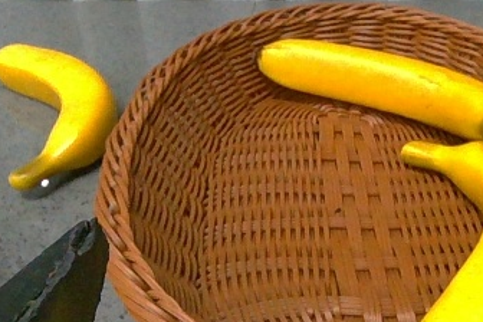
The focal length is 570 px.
> Which edge of the banana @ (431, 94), right or left as the camera sees it, should a person grab to hold it at the end farthest from the gripper?
right
> If the banana were dragged vertically to the bottom of the photo, would the bottom-right quarter contain it?
yes
